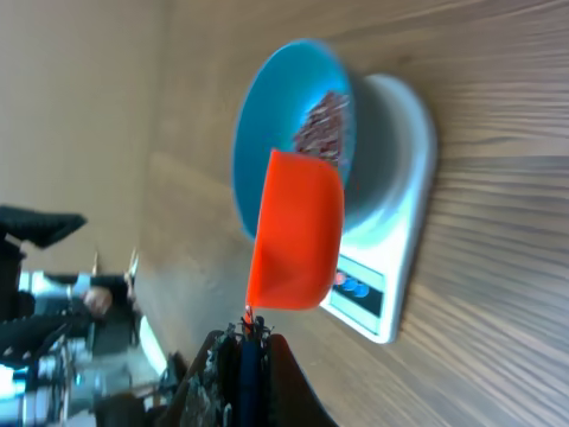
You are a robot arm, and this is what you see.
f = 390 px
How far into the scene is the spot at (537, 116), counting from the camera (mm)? About 253 millimeters from the camera.
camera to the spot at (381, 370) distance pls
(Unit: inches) 13.4 inches from the camera.
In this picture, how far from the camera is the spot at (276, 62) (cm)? Close to 32.8 centimeters.
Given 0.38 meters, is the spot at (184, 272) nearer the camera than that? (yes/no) No.
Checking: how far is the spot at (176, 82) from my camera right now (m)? I'd estimate 0.895 meters.
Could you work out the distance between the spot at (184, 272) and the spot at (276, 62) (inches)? Close to 20.9 inches.
